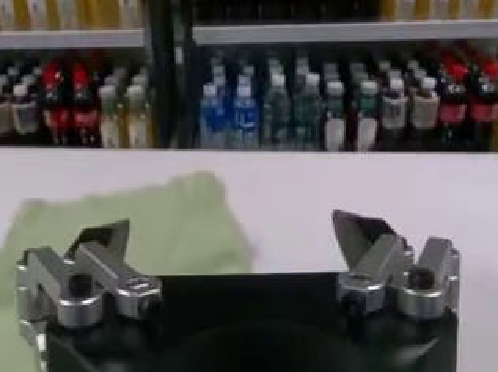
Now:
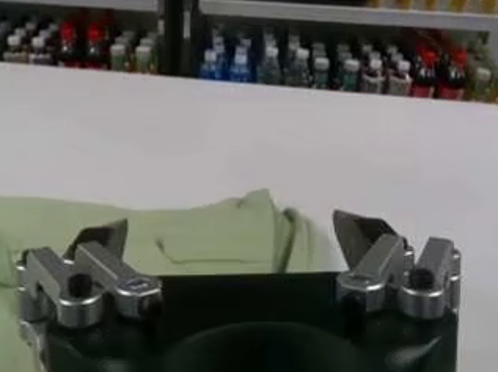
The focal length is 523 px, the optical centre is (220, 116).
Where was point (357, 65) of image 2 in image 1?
[375, 87]
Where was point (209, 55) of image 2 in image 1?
[209, 89]
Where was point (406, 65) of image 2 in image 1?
[431, 82]
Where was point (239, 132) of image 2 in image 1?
[230, 234]
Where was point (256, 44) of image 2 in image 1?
[261, 72]
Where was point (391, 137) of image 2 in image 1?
[442, 222]
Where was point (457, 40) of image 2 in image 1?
[486, 46]
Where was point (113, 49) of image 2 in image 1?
[103, 91]
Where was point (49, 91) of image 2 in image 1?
out of view
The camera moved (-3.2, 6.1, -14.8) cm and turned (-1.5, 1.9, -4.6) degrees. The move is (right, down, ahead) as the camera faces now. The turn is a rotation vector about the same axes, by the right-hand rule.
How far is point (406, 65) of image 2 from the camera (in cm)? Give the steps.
In image 1: (431, 82)
Lens distortion: small
Without the rotation = (431, 82) rotated by (1.5, -1.9, 4.6) degrees = (414, 85)
Parallax in y = 85 - 65 = 20 px
Pixels from centre = 85 - 116 = -31 px
Depth = (focal length · move down - pixels from centre · move ahead) / parallax = (523 · 6.1 - (-31) · (-14.8)) / 20 = (3190.3 - 458.8) / 20 = 2731.5 / 20 = 136.6 cm
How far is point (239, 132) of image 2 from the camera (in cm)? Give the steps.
In image 1: (230, 234)
Lens distortion: small
Without the rotation = (230, 234) rotated by (1.5, -1.9, 4.6) degrees = (204, 219)
Parallax in y = 219 - 132 = 87 px
Pixels from centre = 219 - 116 = 103 px
Depth = (focal length · move down - pixels from centre · move ahead) / parallax = (523 · 6.1 - 103 · (-14.8)) / 87 = (3190.3 - (-1524.4)) / 87 = 4714.7 / 87 = 54.2 cm
